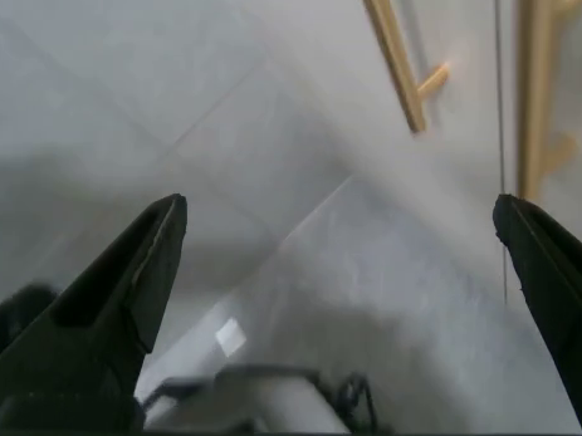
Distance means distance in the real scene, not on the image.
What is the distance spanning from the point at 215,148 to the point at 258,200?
0.165 meters

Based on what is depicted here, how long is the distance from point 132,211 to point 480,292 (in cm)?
63.5

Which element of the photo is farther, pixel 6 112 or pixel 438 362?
pixel 438 362

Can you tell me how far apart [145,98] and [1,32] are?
17.2cm

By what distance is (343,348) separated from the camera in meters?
0.822

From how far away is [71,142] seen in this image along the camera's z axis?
22.96 inches

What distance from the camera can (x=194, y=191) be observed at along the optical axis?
0.739 metres

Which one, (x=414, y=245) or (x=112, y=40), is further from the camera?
(x=414, y=245)

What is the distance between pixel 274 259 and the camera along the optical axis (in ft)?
3.173

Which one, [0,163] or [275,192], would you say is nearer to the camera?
[0,163]

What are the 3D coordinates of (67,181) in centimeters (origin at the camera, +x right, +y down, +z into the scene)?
(-32.6, -5.4, 61.7)

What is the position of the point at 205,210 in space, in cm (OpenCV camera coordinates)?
(-15.8, -1.4, 77.8)

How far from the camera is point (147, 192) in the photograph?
2.268ft

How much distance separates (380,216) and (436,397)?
14.60 inches

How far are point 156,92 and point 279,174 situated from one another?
0.966 feet

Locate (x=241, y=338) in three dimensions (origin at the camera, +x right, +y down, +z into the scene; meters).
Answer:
(-0.110, 0.275, 0.948)

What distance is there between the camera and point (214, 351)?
0.971 m

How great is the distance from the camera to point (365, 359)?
794 mm

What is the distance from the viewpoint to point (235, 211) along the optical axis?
82.0 centimetres

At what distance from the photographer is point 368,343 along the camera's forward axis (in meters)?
0.803

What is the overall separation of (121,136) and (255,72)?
22.4cm
